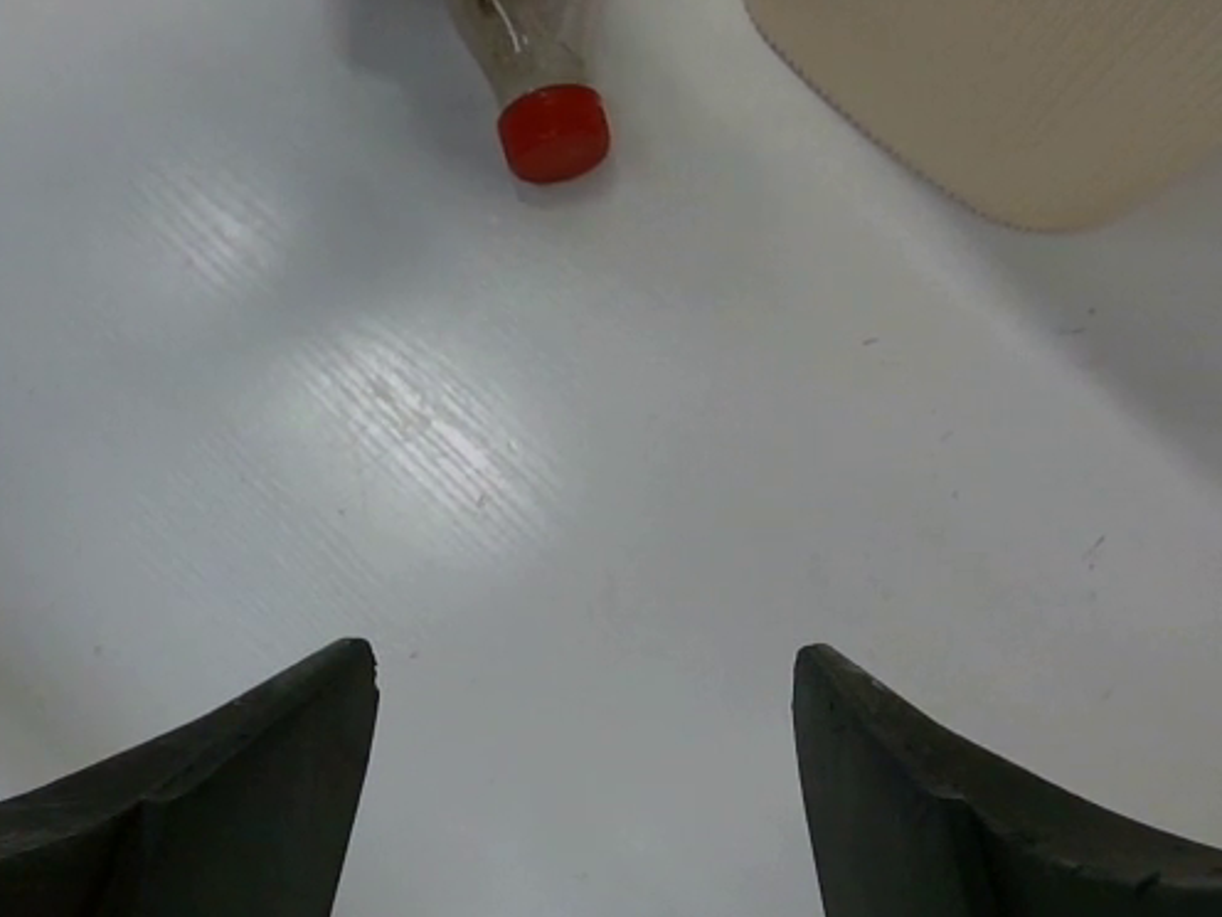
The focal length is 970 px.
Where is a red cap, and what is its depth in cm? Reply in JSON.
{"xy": [555, 134], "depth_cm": 34.3}
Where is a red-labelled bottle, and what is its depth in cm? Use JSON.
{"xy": [516, 6], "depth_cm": 34.3}
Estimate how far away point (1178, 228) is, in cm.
37.9
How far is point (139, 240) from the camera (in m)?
0.366
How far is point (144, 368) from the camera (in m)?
0.360
